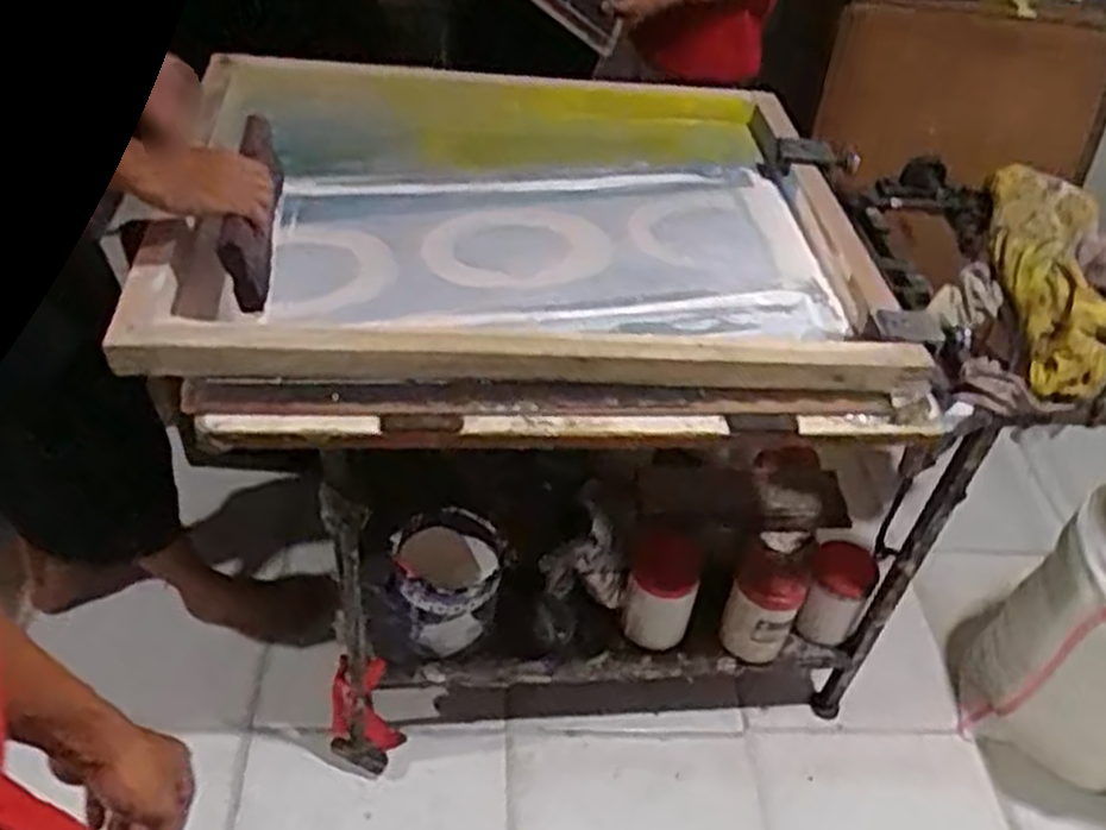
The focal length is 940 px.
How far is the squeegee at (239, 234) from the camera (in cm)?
109.6
